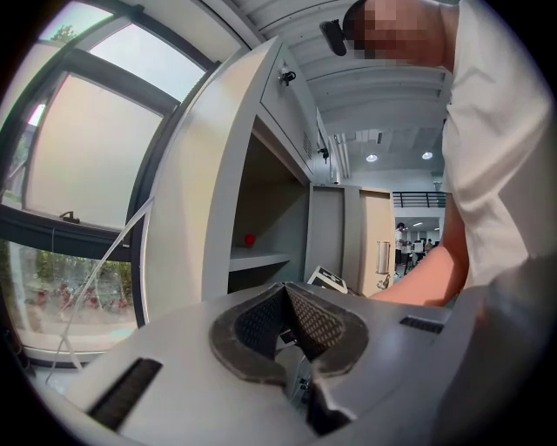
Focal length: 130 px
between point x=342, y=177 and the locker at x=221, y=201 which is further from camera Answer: point x=342, y=177
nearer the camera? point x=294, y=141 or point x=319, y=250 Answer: point x=294, y=141
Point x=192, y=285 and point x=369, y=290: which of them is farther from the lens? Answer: point x=369, y=290
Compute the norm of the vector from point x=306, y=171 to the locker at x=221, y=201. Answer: 0.286 meters
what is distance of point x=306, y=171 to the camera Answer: 0.348 meters
